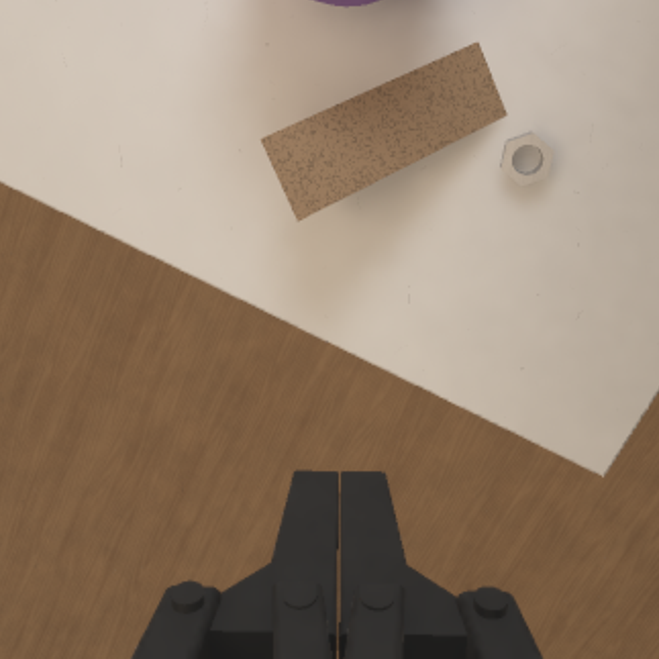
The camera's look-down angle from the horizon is 70°.
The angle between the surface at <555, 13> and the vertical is 90°.
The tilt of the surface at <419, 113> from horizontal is 37°.
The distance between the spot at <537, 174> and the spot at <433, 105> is 0.07 meters.
